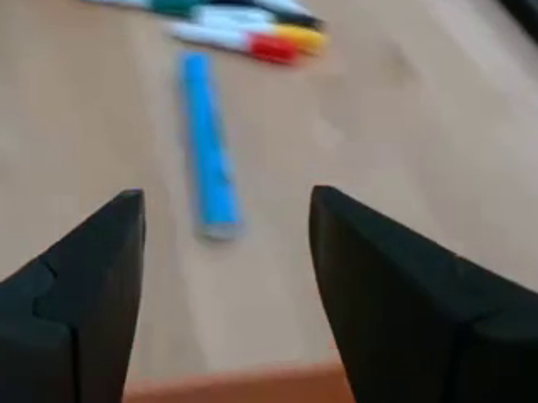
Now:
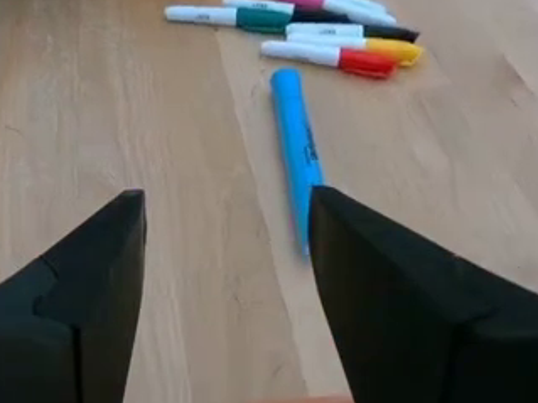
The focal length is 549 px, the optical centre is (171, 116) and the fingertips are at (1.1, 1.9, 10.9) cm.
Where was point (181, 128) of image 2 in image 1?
[89, 111]
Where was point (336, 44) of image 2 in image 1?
[245, 30]
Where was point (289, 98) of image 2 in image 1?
[198, 83]
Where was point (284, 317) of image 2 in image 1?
[185, 296]
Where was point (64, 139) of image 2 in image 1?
out of view
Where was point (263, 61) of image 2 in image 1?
[173, 44]
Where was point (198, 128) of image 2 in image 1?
[106, 111]
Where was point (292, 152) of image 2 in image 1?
[200, 137]
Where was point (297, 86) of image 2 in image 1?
[206, 71]
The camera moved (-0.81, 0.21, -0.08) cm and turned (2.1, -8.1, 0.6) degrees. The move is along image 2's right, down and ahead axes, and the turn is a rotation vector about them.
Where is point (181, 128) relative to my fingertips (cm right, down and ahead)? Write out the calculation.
Match in image 1: (89, 111)
Lens distortion: small
Corrected for the turn = (89, 111) rotated by (-2.1, 8.1, -0.6) degrees = (167, 132)
Shift in x = 167 - 181 = -14 px
Pixels from centre = 167 - 171 = -4 px
Depth = (focal length · move right - pixels from centre · move ahead) / shift = (549 · (-0.81) - (-4) · (-0.08)) / (-14) = (-444.69 - 0.32) / (-14) = -445.01 / (-14) = 31.8 cm
Right of the camera = (x - centre x) · depth / focal length = (181 - 171) · 31.8 / 549 = 0.6 cm
Down from the camera = (y - centre y) · depth / focal length = (128 - 116) · 31.8 / 549 = 0.7 cm
Offset = (right, down, depth) - fingertips = (0.6, 0.7, 31.8) - (1.1, 1.9, 10.9) = (-0.5, -1.2, 20.9) cm
Would the fingertips close on that exact spot? no
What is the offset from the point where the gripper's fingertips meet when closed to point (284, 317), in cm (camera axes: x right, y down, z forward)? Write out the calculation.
Match in image 1: (185, 296)
Lens distortion: small
Corrected for the turn = (185, 296) rotated by (-2.1, 8.1, -0.6) degrees = (266, 321)
Shift in x = 266 - 284 = -18 px
Pixels from centre = 266 - 171 = 95 px
Depth = (focal length · move right - pixels from centre · move ahead) / shift = (549 · (-0.81) - 95 · (-0.08)) / (-18) = (-444.69 - (-7.6)) / (-18) = -437.09 / (-18) = 24.3 cm
Right of the camera = (x - centre x) · depth / focal length = (284 - 171) · 24.3 / 549 = 5.0 cm
Down from the camera = (y - centre y) · depth / focal length = (317 - 116) · 24.3 / 549 = 8.9 cm
Offset = (right, down, depth) - fingertips = (5.0, 8.9, 24.3) - (1.1, 1.9, 10.9) = (3.9, 7.0, 13.4) cm
Would the fingertips close on that exact spot? no
